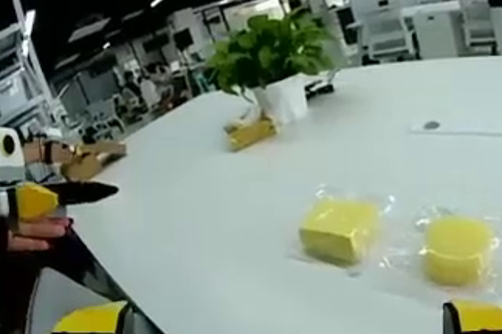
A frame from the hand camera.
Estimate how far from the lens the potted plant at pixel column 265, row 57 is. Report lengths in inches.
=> 30.2 in
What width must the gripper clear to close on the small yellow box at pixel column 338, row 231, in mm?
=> 95 mm
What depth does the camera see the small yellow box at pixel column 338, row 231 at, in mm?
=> 393 mm
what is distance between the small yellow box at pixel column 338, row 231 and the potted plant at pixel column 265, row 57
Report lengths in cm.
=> 52.1 cm
